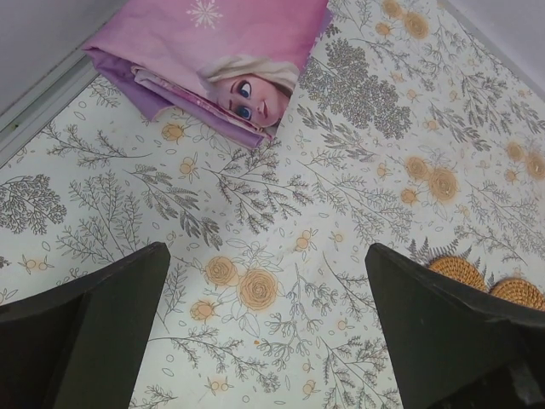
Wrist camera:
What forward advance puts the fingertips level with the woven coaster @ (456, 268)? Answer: 11.0 cm along the approach axis.
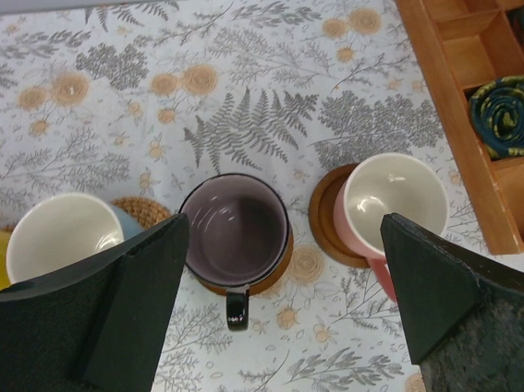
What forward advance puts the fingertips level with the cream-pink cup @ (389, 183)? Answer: 12.9 cm along the approach axis.
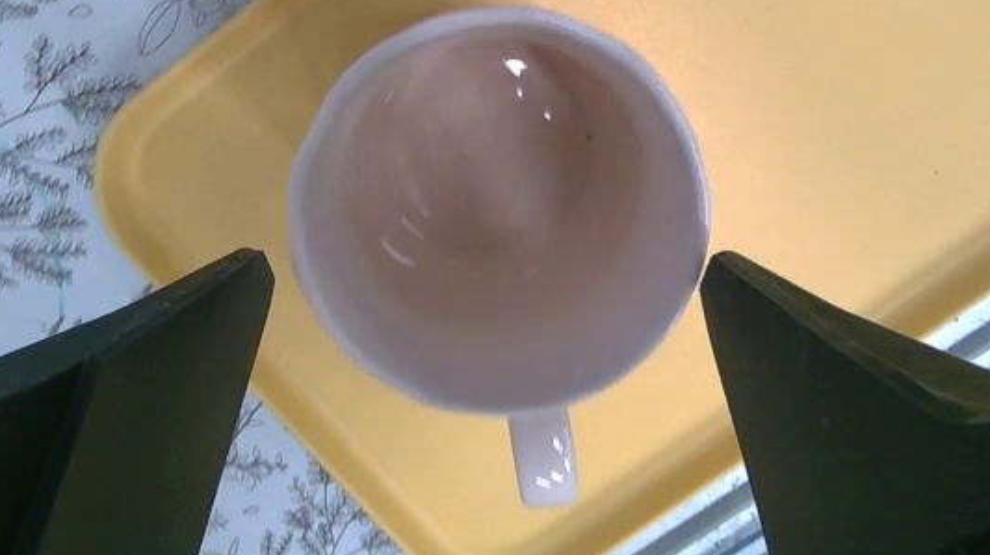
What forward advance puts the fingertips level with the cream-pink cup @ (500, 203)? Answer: 5.6 cm along the approach axis.
